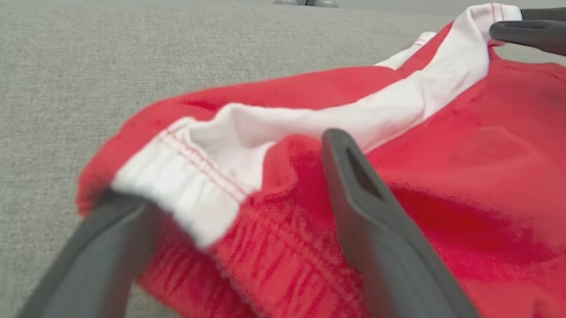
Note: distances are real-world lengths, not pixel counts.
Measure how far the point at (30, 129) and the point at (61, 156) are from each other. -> 24 mm
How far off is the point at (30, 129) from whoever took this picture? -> 190 mm
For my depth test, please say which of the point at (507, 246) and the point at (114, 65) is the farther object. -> the point at (114, 65)
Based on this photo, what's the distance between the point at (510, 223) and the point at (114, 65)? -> 210 mm
